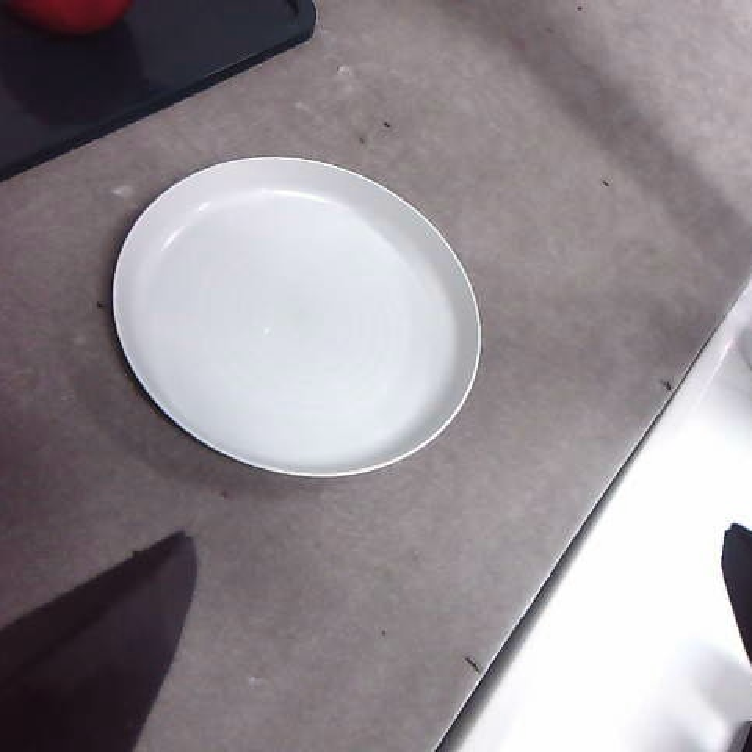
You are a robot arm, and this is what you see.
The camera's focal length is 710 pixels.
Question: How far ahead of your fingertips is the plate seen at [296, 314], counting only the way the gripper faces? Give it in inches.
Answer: 10.3in from the fingertips.

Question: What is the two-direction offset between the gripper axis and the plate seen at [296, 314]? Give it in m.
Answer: Shift 0.089m left and 0.030m down.

